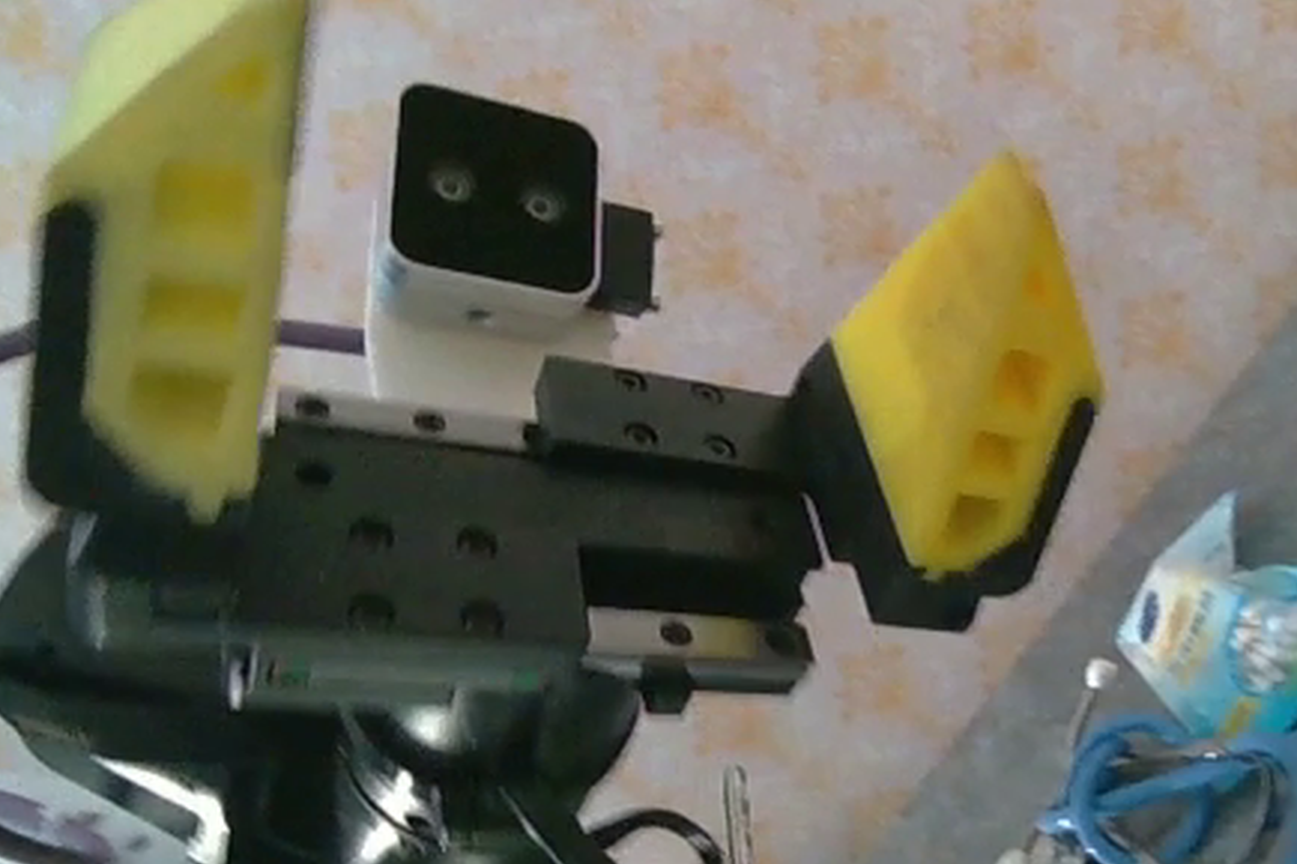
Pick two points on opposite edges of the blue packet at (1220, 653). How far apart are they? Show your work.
Actual span: about 7.2 cm
Edge pixels: (1180, 718), (1275, 566)
Span in pixels = sqrt((1275 - 1180)^2 + (718 - 566)^2) = 179 px
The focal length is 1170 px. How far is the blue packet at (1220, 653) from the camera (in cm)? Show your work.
Distance from the camera = focal length * actual span / span in pixels = 1170 * 7.2 / 179 = 47.1 cm
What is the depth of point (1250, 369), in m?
0.65
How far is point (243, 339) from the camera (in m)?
0.14
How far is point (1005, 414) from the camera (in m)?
0.18
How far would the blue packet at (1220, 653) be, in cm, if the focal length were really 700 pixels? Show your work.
Distance from the camera = focal length * actual span / span in pixels = 700 * 7.2 / 179 = 28.2 cm
